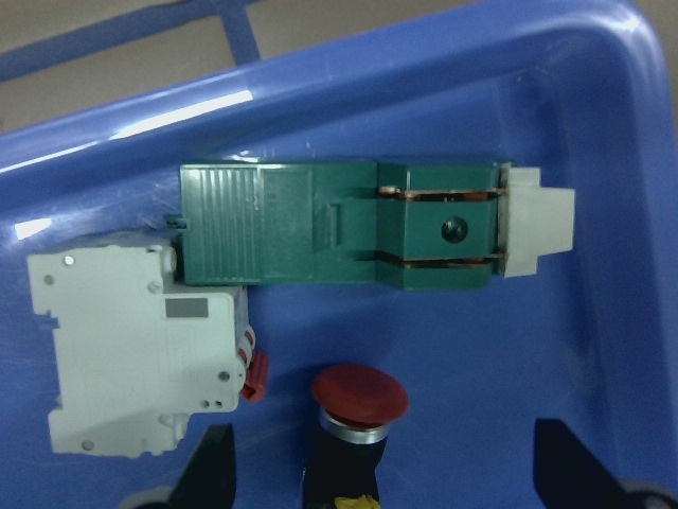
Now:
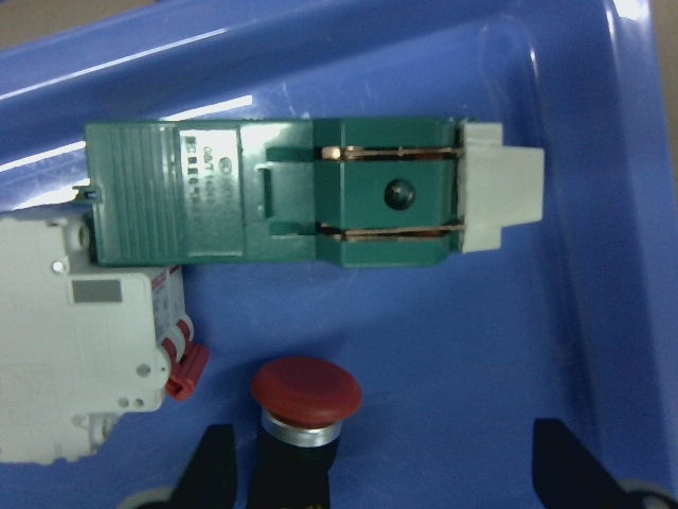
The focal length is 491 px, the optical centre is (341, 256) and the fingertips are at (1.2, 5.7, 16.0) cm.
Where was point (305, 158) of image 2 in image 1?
[370, 195]
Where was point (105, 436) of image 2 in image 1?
[183, 433]
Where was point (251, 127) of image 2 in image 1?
[323, 169]
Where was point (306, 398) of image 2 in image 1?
[361, 401]
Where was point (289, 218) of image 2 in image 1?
[354, 247]
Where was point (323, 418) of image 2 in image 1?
[375, 419]
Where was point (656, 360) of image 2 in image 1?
[666, 361]
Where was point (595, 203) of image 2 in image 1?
[613, 219]
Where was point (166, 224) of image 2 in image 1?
[247, 250]
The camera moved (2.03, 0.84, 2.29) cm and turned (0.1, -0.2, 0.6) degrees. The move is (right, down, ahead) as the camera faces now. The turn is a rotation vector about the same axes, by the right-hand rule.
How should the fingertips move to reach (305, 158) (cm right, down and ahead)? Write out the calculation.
Same point in image 1: (370, 195)
Lens distortion: small
Without the rotation = (370, 195) rotated by (-0.1, 0.2, -0.6) degrees = (371, 196)
Shift in x = 371 - 305 = 66 px
Pixels from centre = 371 - 341 = 30 px
Depth = (focal length × move right - pixels from centre × move ahead) / shift = (491 × 2.03 - 30 × 2.29) / 66 = (996.73 - 68.7) / 66 = 928.03 / 66 = 14.1 cm
Right of the camera = (x - centre x) × depth / focal length = (305 - 341) × 14.1 / 491 = -1.0 cm
Down from the camera = (y - centre y) × depth / focal length = (158 - 256) × 14.1 / 491 = -2.8 cm
Offset = (right, down, depth) - fingertips = (-1.0, -2.8, 14.1) - (1.2, 5.7, 16.0) = (-2.2, -8.5, -1.9) cm
Between the fingers? no
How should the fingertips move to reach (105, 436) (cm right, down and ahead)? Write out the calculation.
Same point in image 1: (183, 433)
Lens distortion: small
Without the rotation = (183, 433) rotated by (-0.1, 0.2, -0.6) degrees = (187, 435)
Shift in x = 187 - 105 = 82 px
Pixels from centre = 187 - 341 = -154 px
Depth = (focal length × move right - pixels from centre × move ahead) / shift = (491 × 2.03 - (-154) × 2.29) / 82 = (996.73 - (-352.66)) / 82 = 1349.39 / 82 = 16.5 cm
Right of the camera = (x - centre x) × depth / focal length = (105 - 341) × 16.5 / 491 = -7.9 cm
Down from the camera = (y - centre y) × depth / focal length = (436 - 256) × 16.5 / 491 = 6.0 cm
Offset = (right, down, depth) - fingertips = (-7.9, 6.0, 16.5) - (1.2, 5.7, 16.0) = (-9.1, 0.3, 0.5) cm
Between the fingers? no
